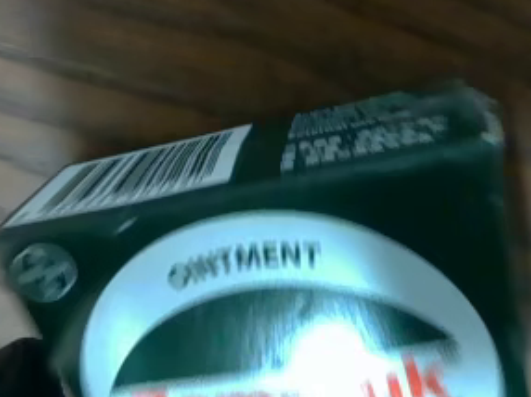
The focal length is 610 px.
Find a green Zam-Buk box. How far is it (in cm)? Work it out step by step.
Pixel: (257, 266)
Edge pixels: (44, 335), (511, 284)
Span in the image = √((511 − 44)² + (335 − 284)²) = 470 px
Actual span ≈ 6.0 cm
Depth = focal length × actual span / span in the image = 610 × 6.0 / 470 = 7.8 cm
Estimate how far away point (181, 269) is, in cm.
7.4
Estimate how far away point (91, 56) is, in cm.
9.1
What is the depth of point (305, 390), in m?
0.080
